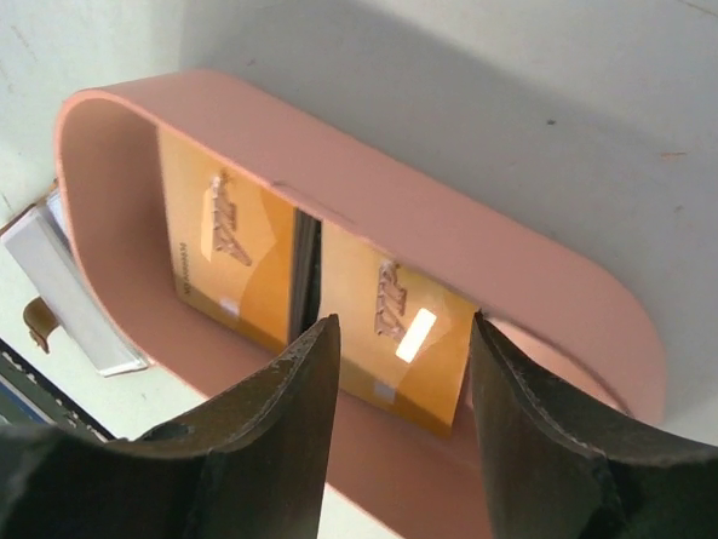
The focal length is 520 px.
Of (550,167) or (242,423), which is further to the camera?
(550,167)

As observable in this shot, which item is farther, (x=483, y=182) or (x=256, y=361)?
(x=256, y=361)

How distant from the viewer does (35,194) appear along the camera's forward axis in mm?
283

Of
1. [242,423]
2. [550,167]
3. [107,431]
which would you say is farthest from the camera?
[107,431]

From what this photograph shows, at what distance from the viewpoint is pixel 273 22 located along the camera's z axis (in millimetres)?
154

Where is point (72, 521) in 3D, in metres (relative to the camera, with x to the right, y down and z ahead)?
(-0.020, 0.018, 0.038)

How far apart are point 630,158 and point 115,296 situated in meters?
0.18

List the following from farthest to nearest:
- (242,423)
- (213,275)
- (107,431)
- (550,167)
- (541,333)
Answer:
1. (107,431)
2. (213,275)
3. (550,167)
4. (541,333)
5. (242,423)

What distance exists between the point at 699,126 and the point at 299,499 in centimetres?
11.2

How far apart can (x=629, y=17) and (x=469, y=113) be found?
0.04m

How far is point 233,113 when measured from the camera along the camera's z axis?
5.68 inches

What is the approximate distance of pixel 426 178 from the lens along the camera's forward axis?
0.14m

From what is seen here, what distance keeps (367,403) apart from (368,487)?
29 millimetres

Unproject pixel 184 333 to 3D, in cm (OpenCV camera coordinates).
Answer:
(-6.6, 2.5, 20.7)

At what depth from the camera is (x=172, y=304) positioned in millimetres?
212

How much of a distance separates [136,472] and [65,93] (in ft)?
0.75

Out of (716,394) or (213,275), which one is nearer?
(716,394)

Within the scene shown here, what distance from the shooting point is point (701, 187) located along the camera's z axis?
11.1cm

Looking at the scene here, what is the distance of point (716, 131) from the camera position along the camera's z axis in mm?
104

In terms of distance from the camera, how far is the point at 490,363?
0.11 meters

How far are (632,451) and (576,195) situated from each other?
8.3 centimetres

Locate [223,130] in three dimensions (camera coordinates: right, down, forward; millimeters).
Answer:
(-34, -35, 136)

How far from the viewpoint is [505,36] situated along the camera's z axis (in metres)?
0.12
